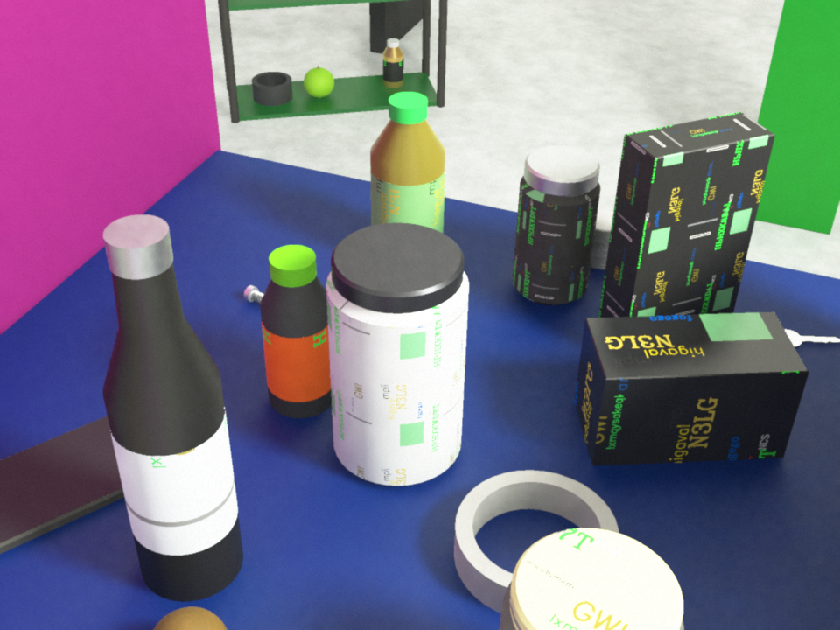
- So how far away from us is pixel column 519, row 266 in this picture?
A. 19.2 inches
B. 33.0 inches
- B.
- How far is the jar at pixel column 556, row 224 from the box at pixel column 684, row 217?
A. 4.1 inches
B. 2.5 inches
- A.
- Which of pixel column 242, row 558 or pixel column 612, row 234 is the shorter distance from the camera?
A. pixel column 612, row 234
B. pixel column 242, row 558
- B.
